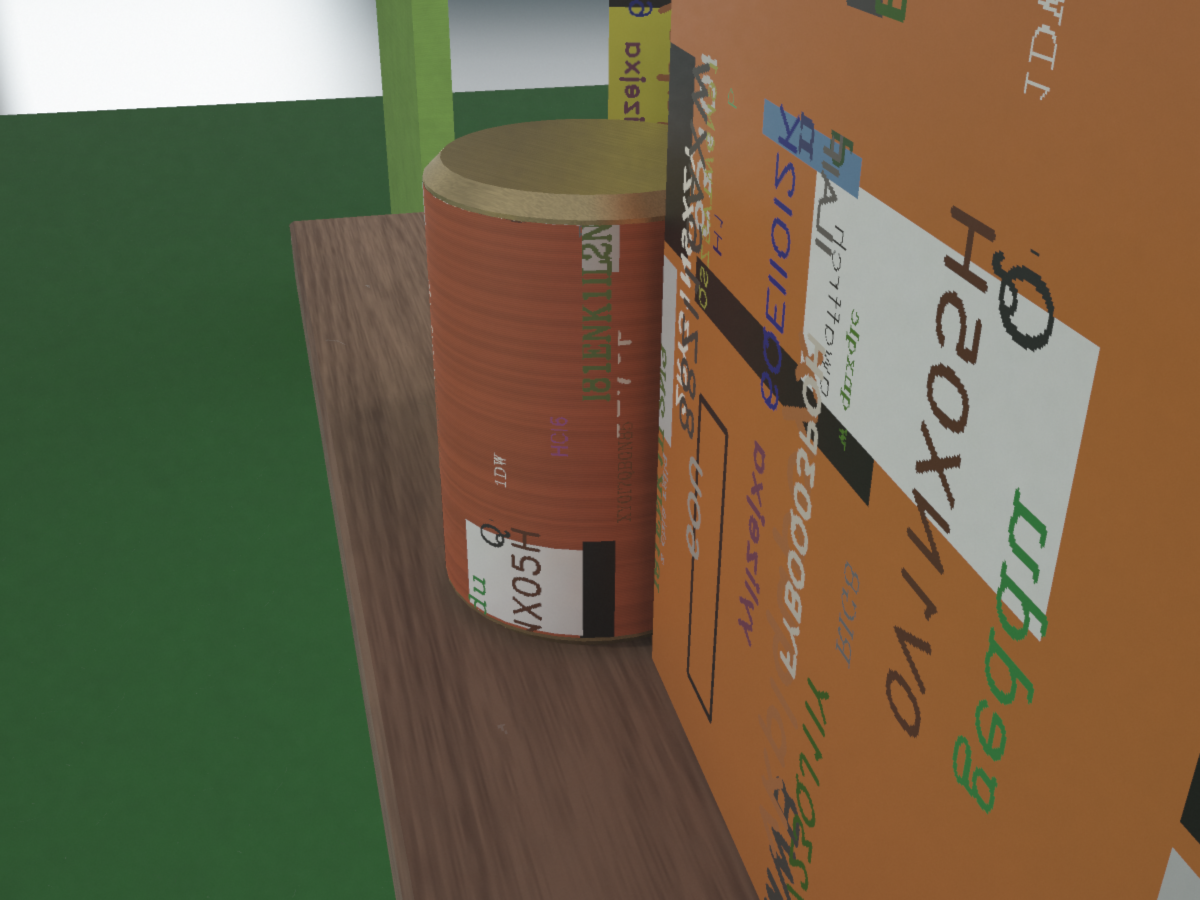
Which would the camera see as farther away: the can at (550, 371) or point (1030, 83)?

Given the can at (550, 371) and point (1030, 83), the farther one from the lens is the can at (550, 371).

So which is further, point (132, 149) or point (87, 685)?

Depth comparison of point (132, 149) and point (87, 685): the farther is point (132, 149).

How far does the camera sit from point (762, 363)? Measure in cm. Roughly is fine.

In camera coordinates, point (762, 363) has a depth of 20cm.

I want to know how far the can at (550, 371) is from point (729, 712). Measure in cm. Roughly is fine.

A string stretched from the can at (550, 371) to point (729, 712) would measure 8cm.

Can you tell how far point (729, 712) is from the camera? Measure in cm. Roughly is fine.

The distance from the camera to point (729, 712) is 24cm.

